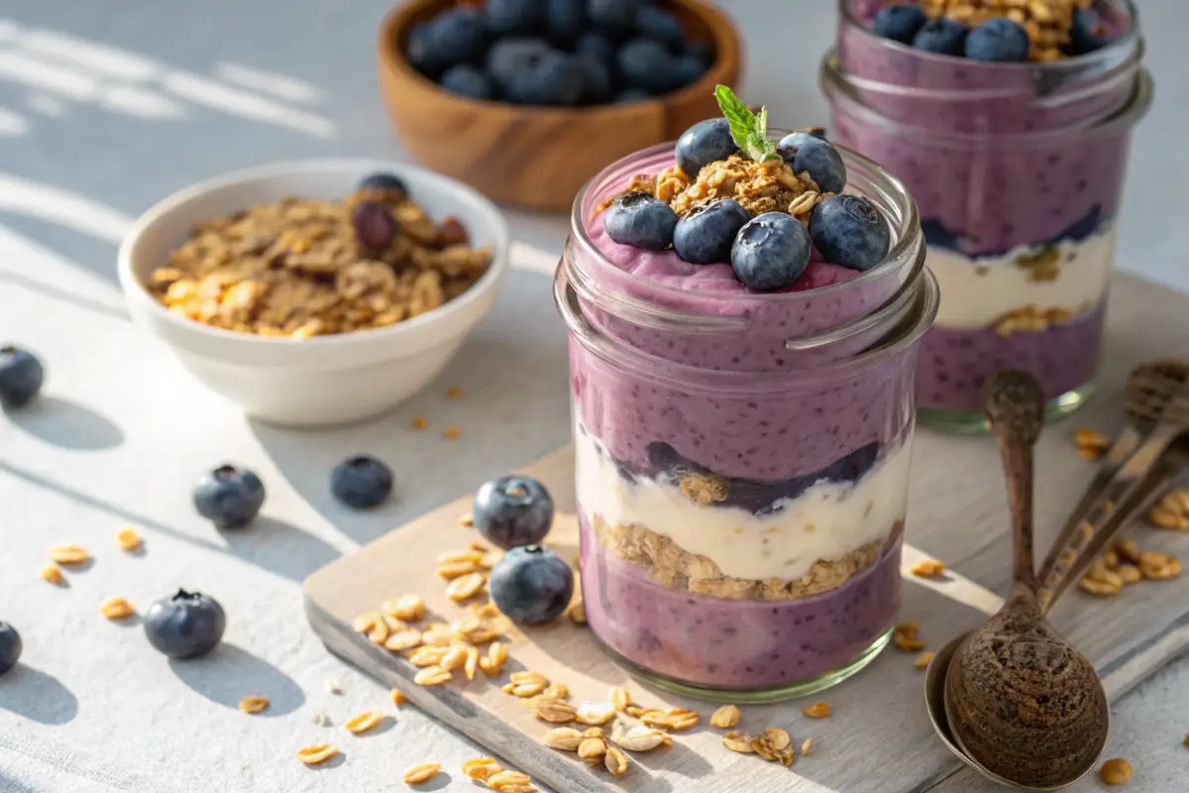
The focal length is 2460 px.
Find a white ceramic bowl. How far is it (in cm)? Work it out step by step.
Pixel: (317, 359)
Endpoints: (125, 295), (492, 302)
Span in the image = √((492 − 125)² + (302 − 295)²) = 367 px
Physical span ≈ 9.6 cm
Distance = focal length × physical span / span in the image = 2460 × 9.6 / 367 = 64.3 cm
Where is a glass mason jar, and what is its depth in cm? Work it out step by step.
Pixel: (739, 453)
Endpoints: (668, 144), (749, 701)
Span in the image = √((749 − 668)² + (701 − 144)²) = 563 px
Physical span ≈ 11.7 cm
Distance = focal length × physical span / span in the image = 2460 × 11.7 / 563 = 51.1 cm
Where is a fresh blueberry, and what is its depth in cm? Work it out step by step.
Pixel: (531, 585)
Endpoints: (487, 582), (573, 589)
Span in the image = √((573 − 487)² + (589 − 582)²) = 86 px
Physical span ≈ 2.0 cm
Distance = focal length × physical span / span in the image = 2460 × 2.0 / 86 = 57.2 cm
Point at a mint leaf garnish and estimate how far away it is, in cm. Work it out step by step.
Pixel: (747, 125)
Endpoints: (718, 85), (771, 159)
Span in the image = √((771 − 718)² + (159 − 85)²) = 91 px
Physical span ≈ 1.9 cm
Distance = focal length × physical span / span in the image = 2460 × 1.9 / 91 = 51.4 cm
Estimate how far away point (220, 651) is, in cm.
57.2
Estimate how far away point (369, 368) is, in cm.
63.2
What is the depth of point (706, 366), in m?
0.493
